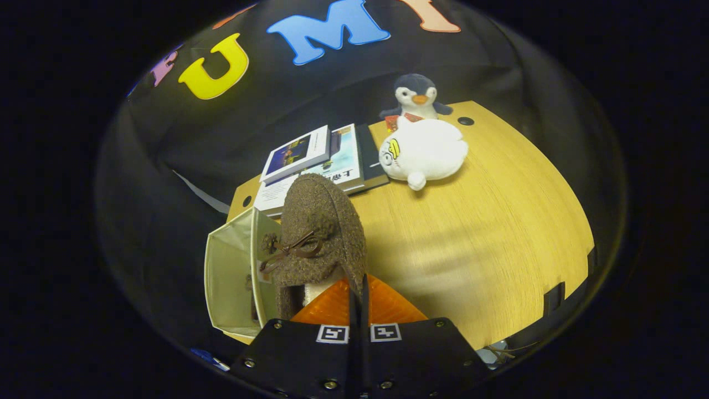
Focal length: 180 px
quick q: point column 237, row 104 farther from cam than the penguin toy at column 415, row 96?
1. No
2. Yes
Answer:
2. Yes
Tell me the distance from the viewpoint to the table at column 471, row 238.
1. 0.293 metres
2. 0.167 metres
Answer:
1. 0.293 metres
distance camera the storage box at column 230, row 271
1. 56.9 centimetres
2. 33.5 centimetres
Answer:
2. 33.5 centimetres
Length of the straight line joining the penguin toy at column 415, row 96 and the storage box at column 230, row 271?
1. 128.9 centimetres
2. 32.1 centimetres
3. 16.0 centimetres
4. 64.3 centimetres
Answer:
4. 64.3 centimetres
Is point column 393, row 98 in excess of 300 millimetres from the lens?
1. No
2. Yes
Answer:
2. Yes
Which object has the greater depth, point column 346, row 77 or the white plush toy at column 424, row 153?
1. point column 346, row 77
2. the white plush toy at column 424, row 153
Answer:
1. point column 346, row 77
